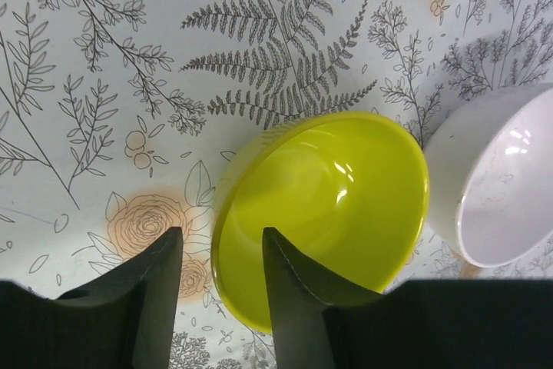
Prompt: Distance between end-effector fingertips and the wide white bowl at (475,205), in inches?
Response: 7.6

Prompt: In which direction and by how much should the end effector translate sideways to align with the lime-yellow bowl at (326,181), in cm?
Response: 5.8 right

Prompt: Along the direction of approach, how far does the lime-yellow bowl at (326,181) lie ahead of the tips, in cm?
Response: 4.3

